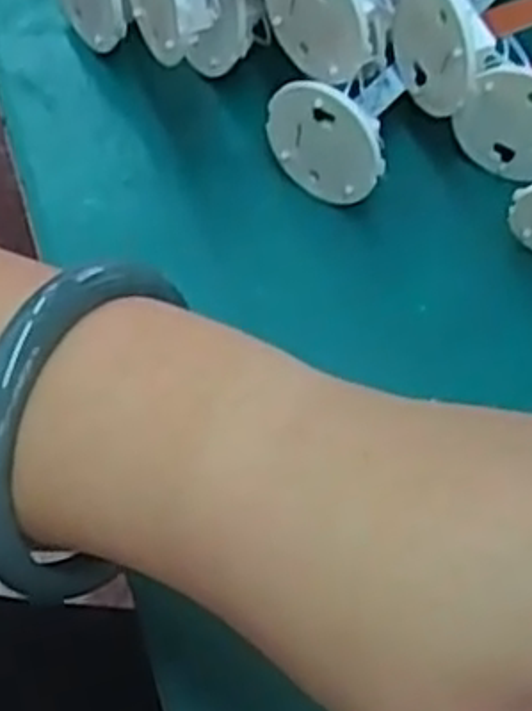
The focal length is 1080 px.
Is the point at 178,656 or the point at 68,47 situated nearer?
the point at 178,656

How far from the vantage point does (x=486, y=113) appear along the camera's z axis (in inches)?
13.00

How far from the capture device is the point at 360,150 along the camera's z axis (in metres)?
0.322

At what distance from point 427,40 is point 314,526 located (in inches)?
7.63

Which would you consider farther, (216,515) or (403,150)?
(403,150)

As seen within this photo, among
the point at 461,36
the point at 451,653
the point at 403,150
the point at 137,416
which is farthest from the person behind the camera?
the point at 403,150

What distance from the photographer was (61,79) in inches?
14.55

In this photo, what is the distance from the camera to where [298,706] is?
264mm

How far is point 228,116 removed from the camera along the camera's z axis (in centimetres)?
35.8

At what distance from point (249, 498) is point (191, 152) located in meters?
0.194

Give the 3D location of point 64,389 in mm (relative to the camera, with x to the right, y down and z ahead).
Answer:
(-37, 6, 198)

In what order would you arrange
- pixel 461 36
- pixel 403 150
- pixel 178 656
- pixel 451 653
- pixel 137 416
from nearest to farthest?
pixel 451 653
pixel 137 416
pixel 178 656
pixel 461 36
pixel 403 150

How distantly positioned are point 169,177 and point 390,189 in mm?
70

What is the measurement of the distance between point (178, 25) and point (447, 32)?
0.251 ft

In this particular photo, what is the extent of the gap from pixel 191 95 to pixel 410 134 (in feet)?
0.239

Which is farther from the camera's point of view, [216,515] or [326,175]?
[326,175]

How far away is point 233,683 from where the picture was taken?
0.870ft

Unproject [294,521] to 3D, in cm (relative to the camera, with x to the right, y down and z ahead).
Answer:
(0.5, 2.8, 18.2)

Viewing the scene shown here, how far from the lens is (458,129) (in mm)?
336

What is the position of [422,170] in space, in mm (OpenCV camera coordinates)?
(49, -58, 350)

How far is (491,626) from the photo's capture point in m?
0.165

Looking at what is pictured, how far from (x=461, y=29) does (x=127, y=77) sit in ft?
0.379

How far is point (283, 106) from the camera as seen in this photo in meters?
0.328
